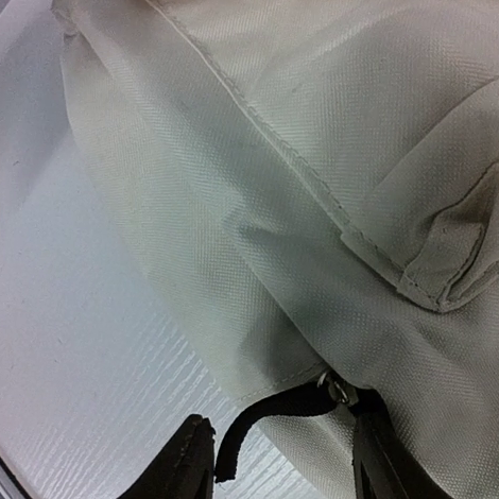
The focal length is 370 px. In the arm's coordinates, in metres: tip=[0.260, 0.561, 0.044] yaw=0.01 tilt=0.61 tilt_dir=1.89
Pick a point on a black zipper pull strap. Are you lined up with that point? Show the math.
Black zipper pull strap: pixel (273, 406)
Going straight down, the gripper lands at: (304, 409)
Gap right in the picture ≈ -0.010 m
Gap up in the picture ≈ 0.000 m
Picture right, in the arm's axes = (cos(yaw), sin(yaw)) = (cos(0.01), sin(0.01)) = (1.000, 0.010)
Picture up, in the arm's axes = (-sin(yaw), cos(yaw)) = (-0.010, 1.000)
Move = gap right * picture right + gap up * picture up = -0.010 * (1.000, 0.010) + 0.000 * (-0.010, 1.000) = (-0.010, 0.000) m
Target = tip + move = (0.260, 0.561) + (-0.010, 0.000) = (0.250, 0.561) m
Length of the move = sqrt((-0.010)^2 + 0.000^2) = 0.010 m
Lined up (within 0.02 m)? 0.010 < 0.02, so yes
